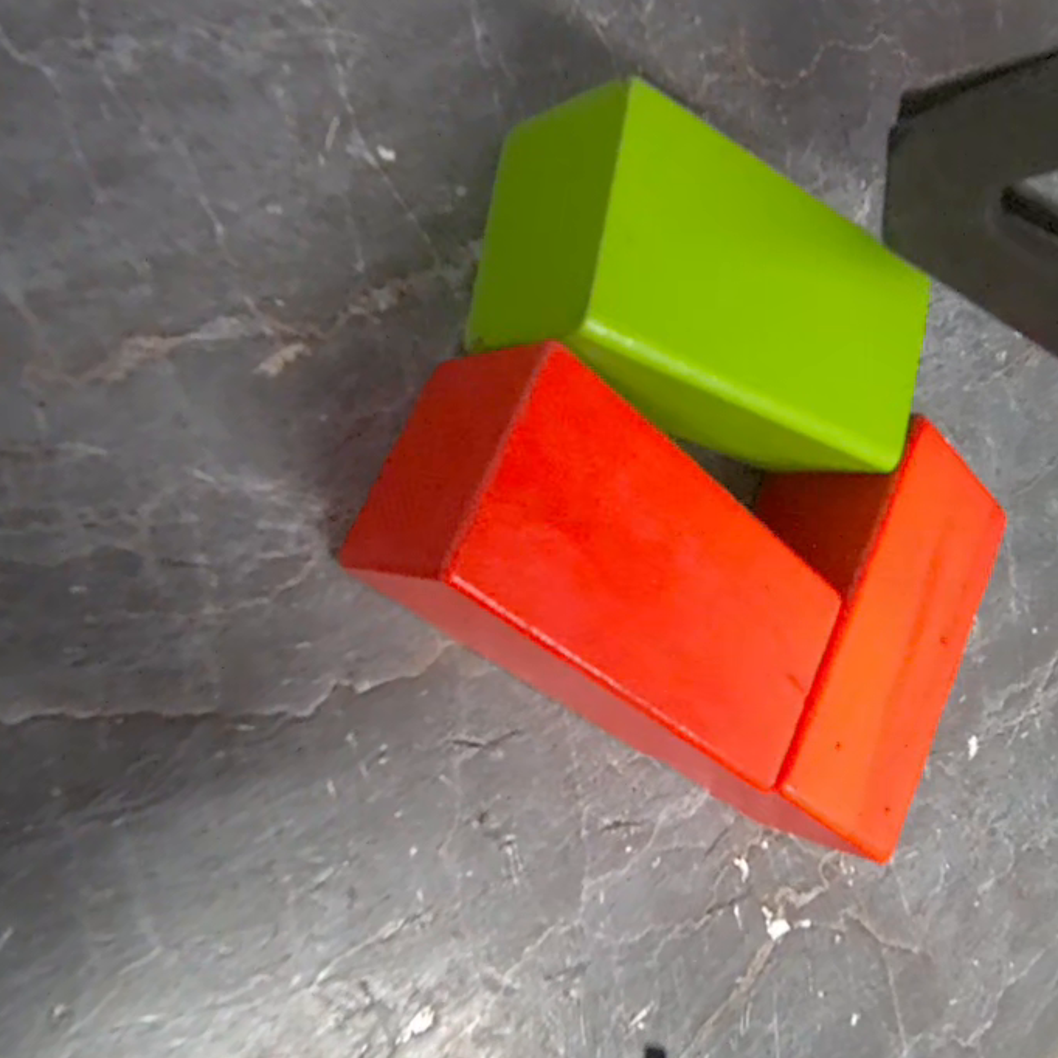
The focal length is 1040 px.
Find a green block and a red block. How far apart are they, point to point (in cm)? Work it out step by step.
Green block: at (748, 317), depth ≈ 13.3 cm
Red block: at (542, 529), depth ≈ 11.5 cm
Difference in the image plane ≈ 3.6 cm
Depth difference = 13.3 − 11.5 = 1.8 cm
Straight-line distance = √(difference in the image plane² + depth difference²) = √(3.6² + 1.8²) = 4.0 cm
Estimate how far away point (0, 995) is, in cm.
11.1
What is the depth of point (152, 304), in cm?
11.6
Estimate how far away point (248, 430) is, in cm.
12.3
